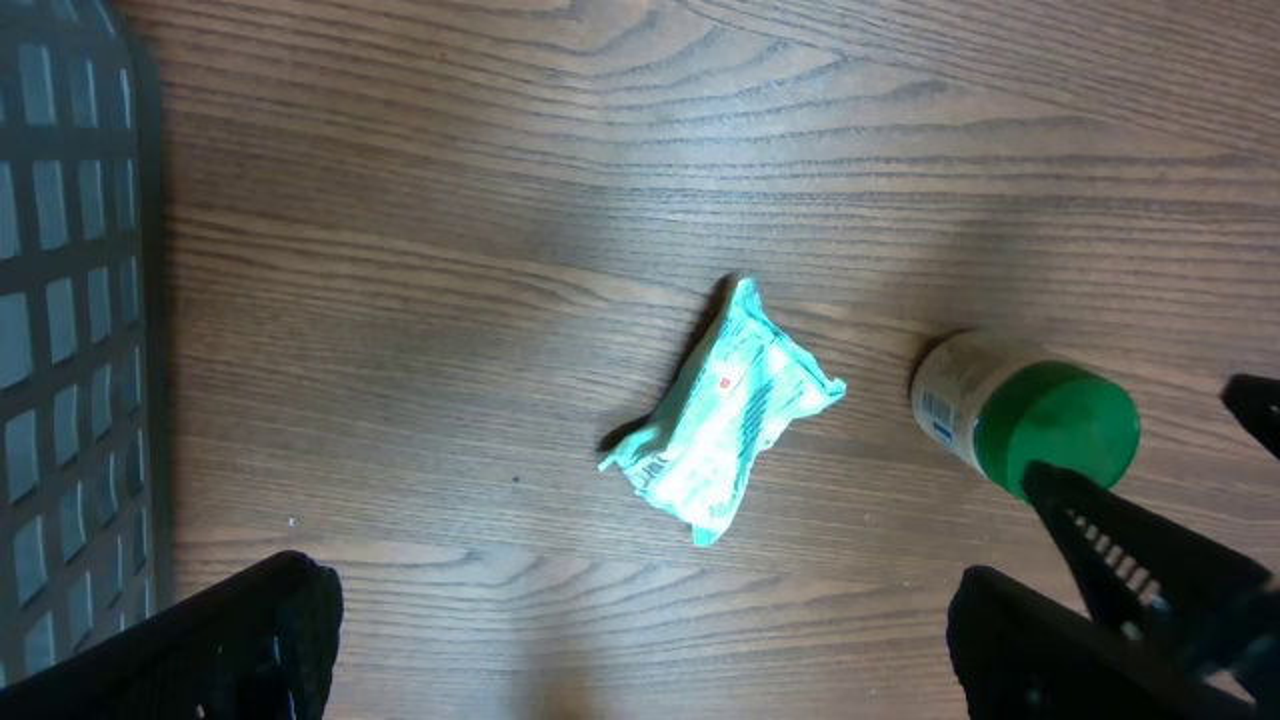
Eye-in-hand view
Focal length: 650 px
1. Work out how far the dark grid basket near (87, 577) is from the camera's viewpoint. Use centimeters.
The depth is 23.6 cm.
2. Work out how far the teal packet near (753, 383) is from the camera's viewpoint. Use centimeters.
The depth is 31.2 cm.
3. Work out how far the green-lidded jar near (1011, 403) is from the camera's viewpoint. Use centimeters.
The depth is 28.7 cm.
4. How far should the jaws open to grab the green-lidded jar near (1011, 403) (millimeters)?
Just about 63 mm.
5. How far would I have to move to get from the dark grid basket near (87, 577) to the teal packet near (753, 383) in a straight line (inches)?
Around 10.9 in.
